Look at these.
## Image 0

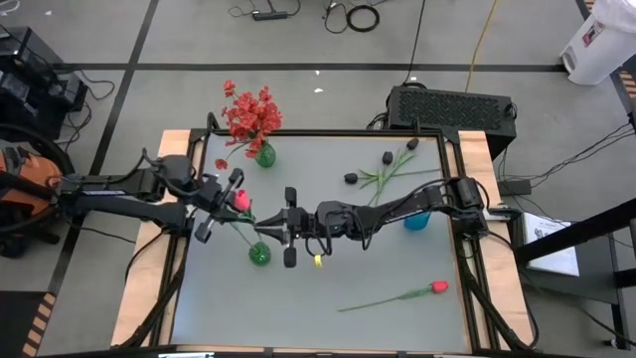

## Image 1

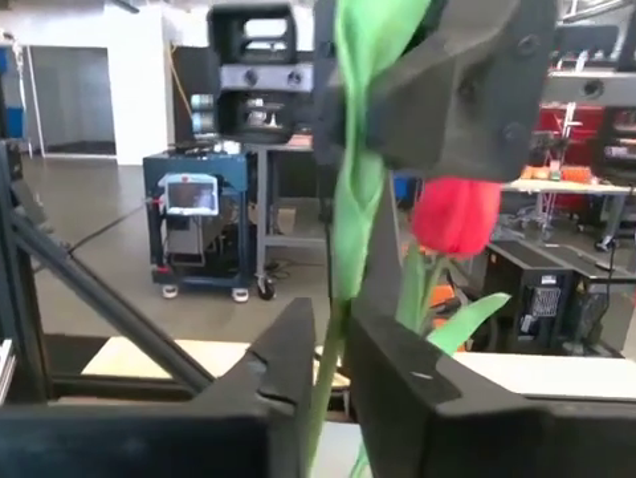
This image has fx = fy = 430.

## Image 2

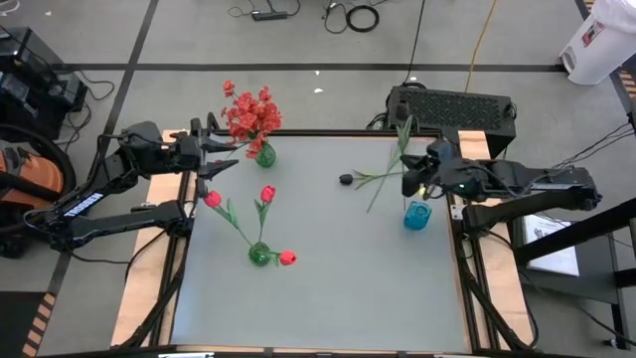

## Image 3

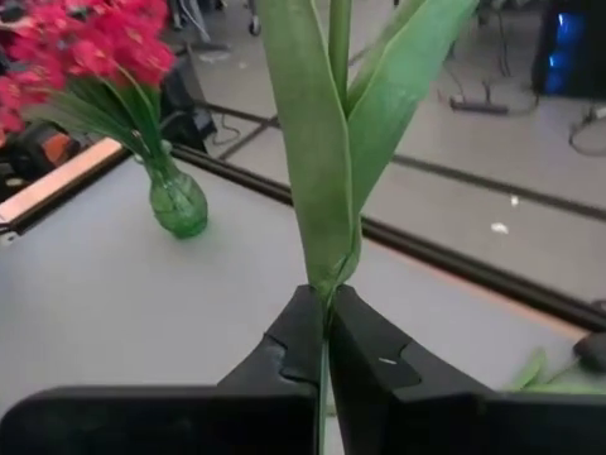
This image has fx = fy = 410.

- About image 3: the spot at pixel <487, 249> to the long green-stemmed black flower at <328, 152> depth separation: 1.39 metres
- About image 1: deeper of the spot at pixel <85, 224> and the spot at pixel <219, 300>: the spot at pixel <85, 224>
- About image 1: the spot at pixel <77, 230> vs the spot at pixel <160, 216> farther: the spot at pixel <77, 230>
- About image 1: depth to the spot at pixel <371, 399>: 0.08 metres
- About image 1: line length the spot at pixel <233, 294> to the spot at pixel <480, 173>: 2.52 metres
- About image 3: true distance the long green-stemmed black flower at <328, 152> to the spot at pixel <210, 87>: 3.06 metres
